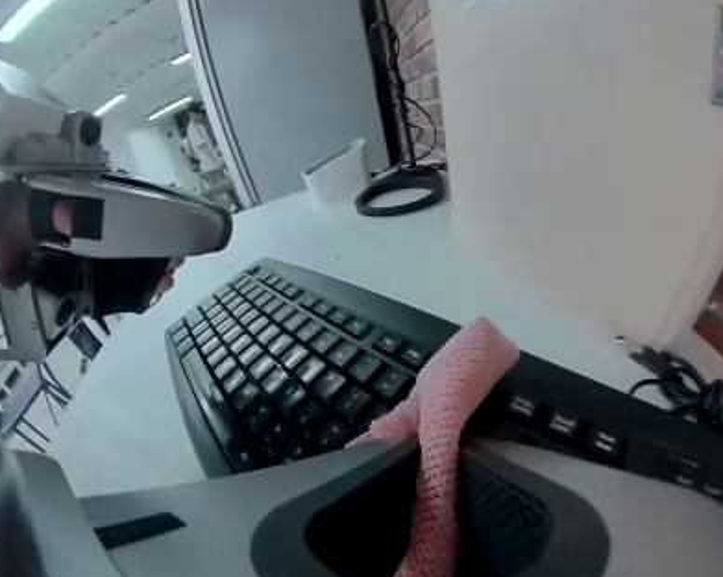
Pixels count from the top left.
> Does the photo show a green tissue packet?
No
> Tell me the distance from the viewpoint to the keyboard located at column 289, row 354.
Approx. 184 millimetres
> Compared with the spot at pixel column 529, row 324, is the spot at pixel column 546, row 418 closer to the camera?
Yes
